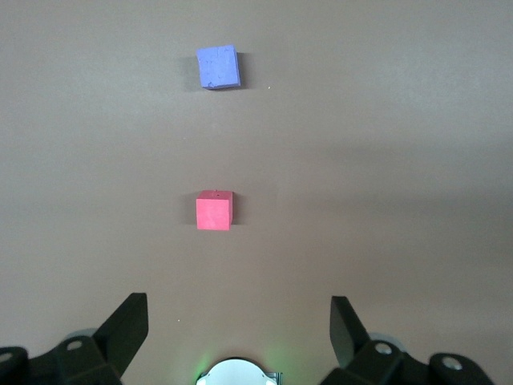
From the fingertips, the distance to the pinkish-red cube at <214, 212> comes to 16.2 in.
From the fingertips, the distance to the purple-blue cube at <217, 66> comes to 17.2 in.
